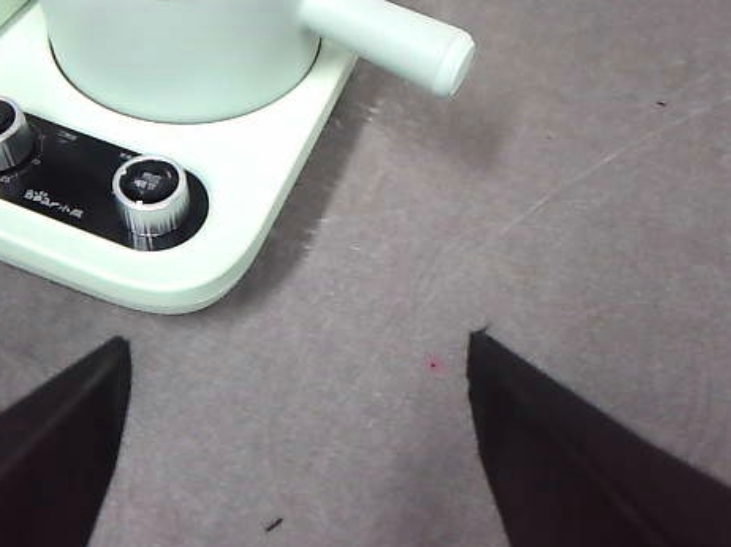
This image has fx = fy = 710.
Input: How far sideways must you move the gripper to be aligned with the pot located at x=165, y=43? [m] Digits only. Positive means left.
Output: 0.060
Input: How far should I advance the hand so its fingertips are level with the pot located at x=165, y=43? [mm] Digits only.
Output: 222
